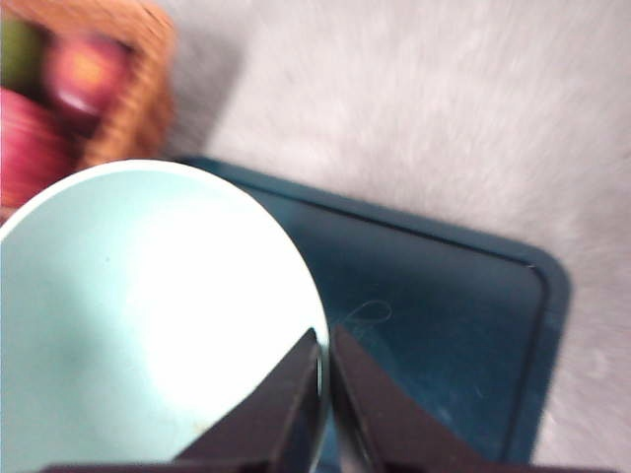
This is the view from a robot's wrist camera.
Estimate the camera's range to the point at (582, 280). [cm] 24.3 cm.
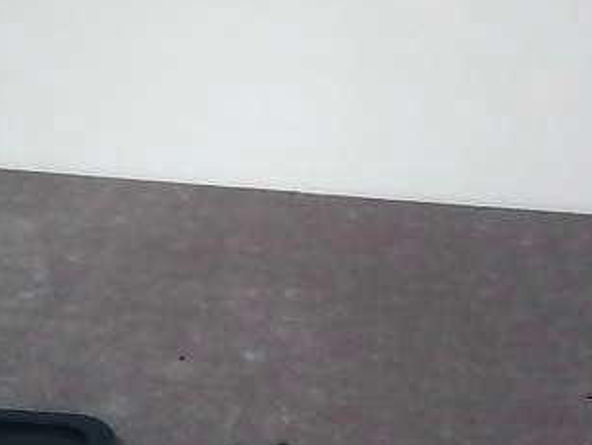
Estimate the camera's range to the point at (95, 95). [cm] 71.6 cm.
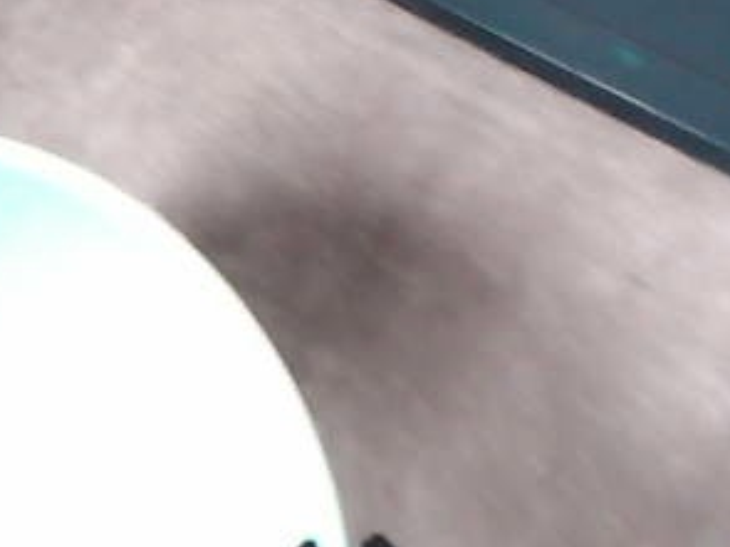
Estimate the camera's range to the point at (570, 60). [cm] 20.3 cm.
